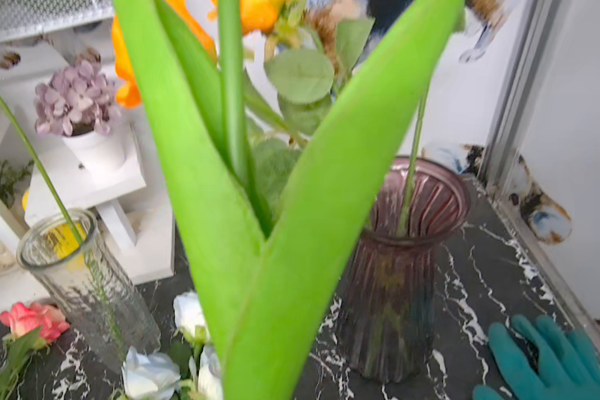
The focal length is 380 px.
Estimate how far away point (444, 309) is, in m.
0.456
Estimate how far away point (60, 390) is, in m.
0.481
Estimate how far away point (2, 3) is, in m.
0.356
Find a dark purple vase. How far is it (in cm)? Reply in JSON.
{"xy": [401, 269], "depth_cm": 30.6}
